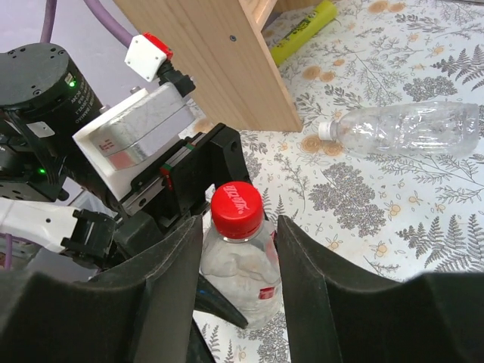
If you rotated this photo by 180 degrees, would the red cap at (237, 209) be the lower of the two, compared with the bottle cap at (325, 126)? no
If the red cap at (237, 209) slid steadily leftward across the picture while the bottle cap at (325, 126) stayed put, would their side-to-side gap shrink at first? no
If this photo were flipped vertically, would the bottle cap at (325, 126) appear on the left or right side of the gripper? right
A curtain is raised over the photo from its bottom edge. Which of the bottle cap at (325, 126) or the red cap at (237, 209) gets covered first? the red cap
